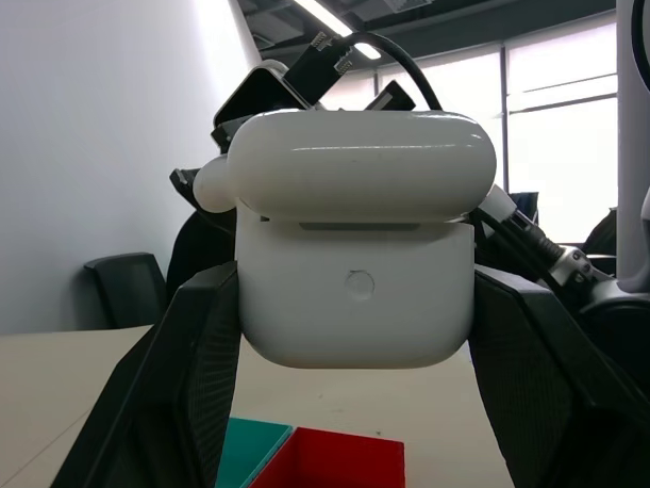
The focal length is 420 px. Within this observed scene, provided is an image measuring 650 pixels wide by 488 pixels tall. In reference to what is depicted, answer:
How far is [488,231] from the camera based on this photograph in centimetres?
26.8

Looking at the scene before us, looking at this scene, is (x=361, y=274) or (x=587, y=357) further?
(x=361, y=274)

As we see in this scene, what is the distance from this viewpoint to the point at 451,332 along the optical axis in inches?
3.36

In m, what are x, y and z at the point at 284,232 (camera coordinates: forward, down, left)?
(0.085, -0.002, 0.008)

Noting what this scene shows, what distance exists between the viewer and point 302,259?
84 millimetres

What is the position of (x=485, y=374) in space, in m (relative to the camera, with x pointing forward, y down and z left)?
(0.084, 0.026, -0.032)

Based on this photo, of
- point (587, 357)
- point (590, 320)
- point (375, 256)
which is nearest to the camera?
point (587, 357)

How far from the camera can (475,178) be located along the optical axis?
0.077m

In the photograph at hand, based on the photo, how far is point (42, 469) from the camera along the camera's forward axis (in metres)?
0.352

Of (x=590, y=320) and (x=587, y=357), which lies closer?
(x=587, y=357)

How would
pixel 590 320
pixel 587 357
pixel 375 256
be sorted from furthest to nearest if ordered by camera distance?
pixel 590 320
pixel 375 256
pixel 587 357

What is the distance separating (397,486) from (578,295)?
0.170 meters

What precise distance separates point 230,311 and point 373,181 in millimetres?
38

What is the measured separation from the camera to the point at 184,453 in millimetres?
63

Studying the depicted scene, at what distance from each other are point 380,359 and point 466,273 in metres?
0.025

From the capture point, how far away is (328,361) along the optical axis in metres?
0.089

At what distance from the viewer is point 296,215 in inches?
3.21

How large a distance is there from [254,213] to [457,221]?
4.4 centimetres

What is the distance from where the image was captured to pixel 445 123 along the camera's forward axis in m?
0.077

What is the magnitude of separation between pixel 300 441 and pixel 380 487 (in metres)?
0.062

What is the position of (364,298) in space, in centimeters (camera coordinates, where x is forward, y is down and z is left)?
(8.5, 1.1, -0.8)

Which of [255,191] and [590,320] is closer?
[255,191]
